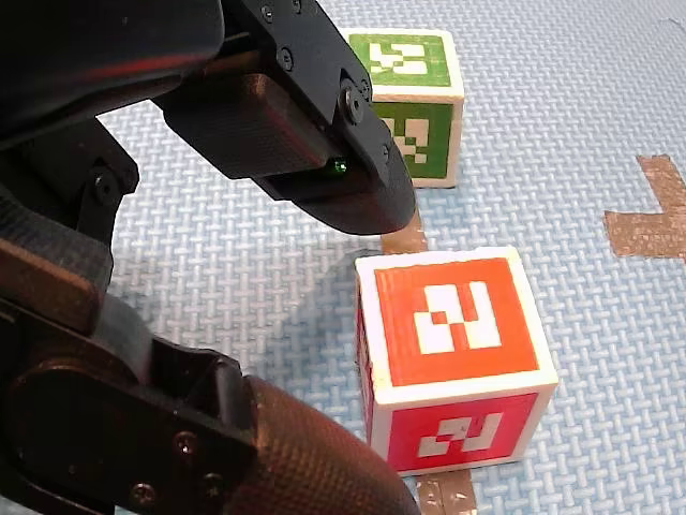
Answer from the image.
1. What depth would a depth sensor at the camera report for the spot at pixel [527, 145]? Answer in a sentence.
The z-distance from the camera to the spot at pixel [527, 145] is 214 mm.
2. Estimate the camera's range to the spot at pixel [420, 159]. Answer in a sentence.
In this image, the depth of the spot at pixel [420, 159] is roughly 193 mm.
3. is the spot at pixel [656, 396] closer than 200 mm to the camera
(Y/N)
Y.
